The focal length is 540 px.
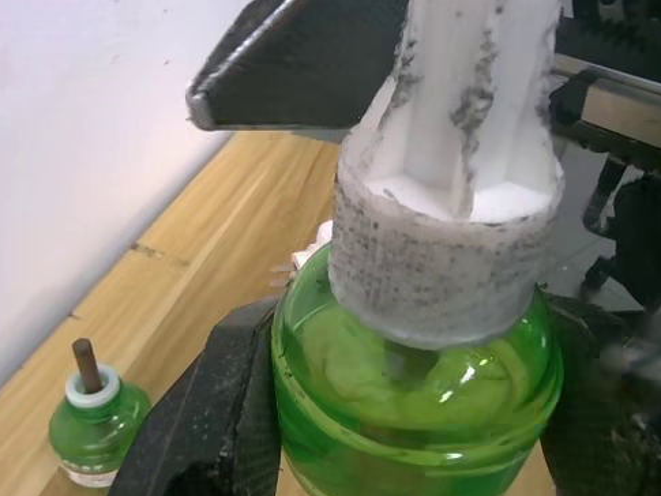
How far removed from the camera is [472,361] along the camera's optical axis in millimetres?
63

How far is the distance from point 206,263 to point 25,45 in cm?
16.6

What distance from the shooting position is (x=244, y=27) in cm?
6.8

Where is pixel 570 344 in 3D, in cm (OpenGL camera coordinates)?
(3.3, -1.3, -7.2)

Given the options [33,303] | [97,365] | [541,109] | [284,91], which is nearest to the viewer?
[541,109]

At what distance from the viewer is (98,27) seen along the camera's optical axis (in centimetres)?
37.5

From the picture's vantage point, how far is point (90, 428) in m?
0.228

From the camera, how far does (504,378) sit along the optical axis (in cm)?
6.5

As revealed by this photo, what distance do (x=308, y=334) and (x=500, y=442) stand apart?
0.028 metres

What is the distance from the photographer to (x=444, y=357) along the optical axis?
63 mm

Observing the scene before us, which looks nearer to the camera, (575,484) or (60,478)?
(575,484)

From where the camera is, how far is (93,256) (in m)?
0.424

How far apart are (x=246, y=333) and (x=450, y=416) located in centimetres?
2.9

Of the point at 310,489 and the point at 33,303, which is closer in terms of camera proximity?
the point at 310,489

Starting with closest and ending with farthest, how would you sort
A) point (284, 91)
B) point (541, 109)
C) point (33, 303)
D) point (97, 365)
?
point (541, 109) → point (284, 91) → point (97, 365) → point (33, 303)

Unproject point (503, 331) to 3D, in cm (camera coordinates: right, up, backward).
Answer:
(2.0, -1.0, -6.1)

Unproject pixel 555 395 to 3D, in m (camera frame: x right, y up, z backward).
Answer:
(0.030, -0.020, -0.069)

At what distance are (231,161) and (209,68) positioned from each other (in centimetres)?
44.1

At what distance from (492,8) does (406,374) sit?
40 mm

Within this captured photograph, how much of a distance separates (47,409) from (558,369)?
0.922ft

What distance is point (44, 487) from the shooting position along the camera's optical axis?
248 mm

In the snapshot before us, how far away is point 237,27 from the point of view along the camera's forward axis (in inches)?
2.71
